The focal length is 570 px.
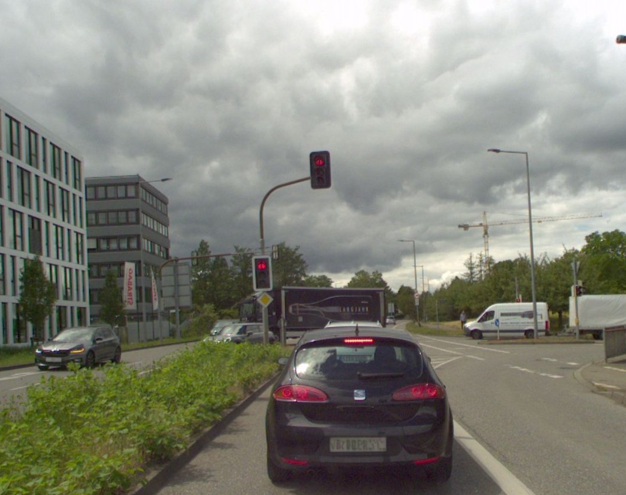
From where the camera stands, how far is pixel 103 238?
246 ft

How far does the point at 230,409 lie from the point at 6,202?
4117cm

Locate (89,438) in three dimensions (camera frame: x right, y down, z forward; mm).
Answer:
(-2267, 1931, 5671)

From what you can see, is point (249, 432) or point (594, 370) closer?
point (249, 432)

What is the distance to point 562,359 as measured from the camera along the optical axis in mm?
18391

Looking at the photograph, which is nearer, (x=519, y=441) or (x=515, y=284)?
(x=519, y=441)

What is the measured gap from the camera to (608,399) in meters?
9.75

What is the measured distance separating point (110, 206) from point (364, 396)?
249 ft

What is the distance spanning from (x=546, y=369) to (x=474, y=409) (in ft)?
25.2

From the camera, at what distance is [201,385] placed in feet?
28.3

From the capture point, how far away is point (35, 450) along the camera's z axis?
4.83 metres

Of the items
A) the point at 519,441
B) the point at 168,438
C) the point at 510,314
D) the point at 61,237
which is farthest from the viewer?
the point at 61,237

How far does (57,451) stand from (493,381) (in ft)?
34.2

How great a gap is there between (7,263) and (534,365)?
39.0 metres

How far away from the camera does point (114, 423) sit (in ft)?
19.3

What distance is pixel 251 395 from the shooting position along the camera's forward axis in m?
10.5

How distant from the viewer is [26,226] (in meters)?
45.9

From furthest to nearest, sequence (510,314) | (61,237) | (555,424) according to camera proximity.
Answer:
1. (61,237)
2. (510,314)
3. (555,424)

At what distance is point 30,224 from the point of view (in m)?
47.0

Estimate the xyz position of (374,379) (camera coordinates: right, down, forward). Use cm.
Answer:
(54, 113, 479)

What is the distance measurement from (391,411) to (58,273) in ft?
168

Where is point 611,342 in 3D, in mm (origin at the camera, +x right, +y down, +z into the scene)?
(8924, 2821, 16419)

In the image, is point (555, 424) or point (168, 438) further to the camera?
point (555, 424)
